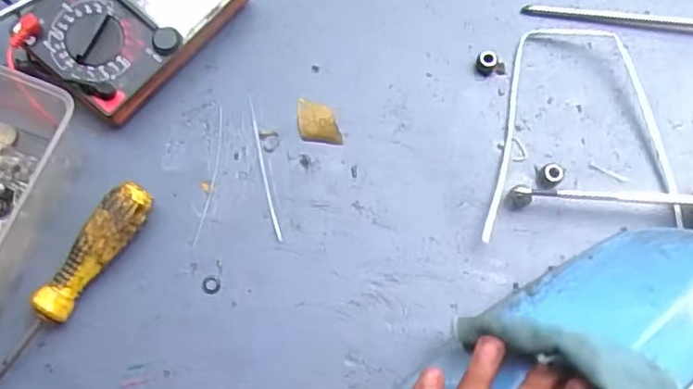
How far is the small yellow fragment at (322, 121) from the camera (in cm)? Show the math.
Edges: (298, 98), (342, 144)
Real size ≈ 4.6 cm
Size in pixels = sqrt((342 - 298)^2 + (144 - 98)^2) = 64 px
Focal length ≈ 630 px
Distance = focal length * real size / size in pixels = 630 * 4.6 / 64 = 45.3 cm
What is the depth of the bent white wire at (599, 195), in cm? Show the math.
Edges: (523, 34), (681, 226)
Real size ≈ 18.3 cm
Size in pixels = sqrt((681 - 523)^2 + (226 - 34)^2) = 249 px
Distance = focal length * real size / size in pixels = 630 * 18.3 / 249 = 46.3 cm
